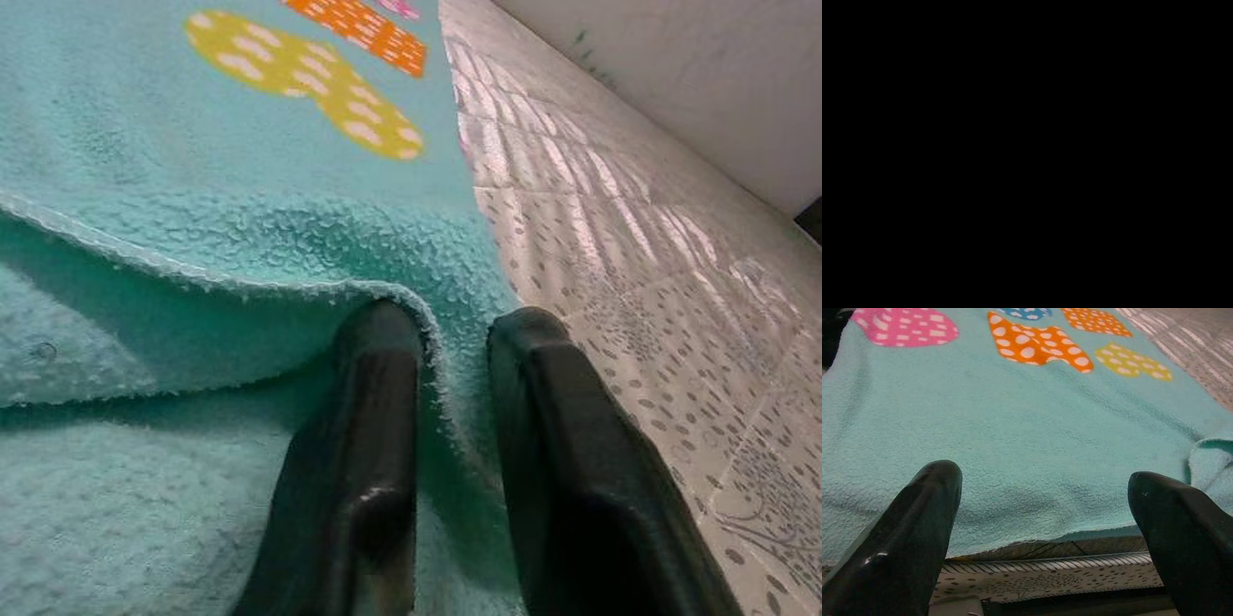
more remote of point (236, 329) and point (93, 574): point (236, 329)
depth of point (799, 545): 21.1 cm
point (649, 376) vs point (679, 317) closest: point (649, 376)
